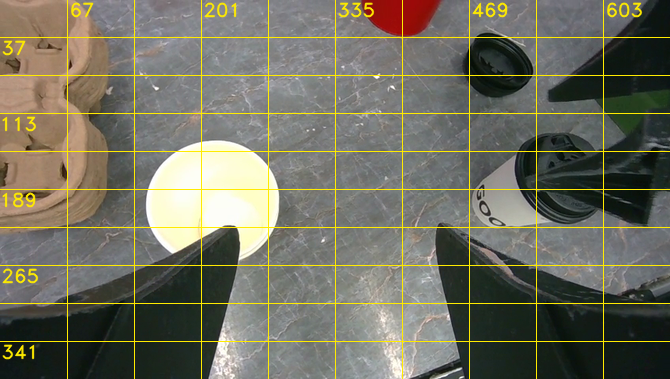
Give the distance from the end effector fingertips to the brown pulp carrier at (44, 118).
294 mm
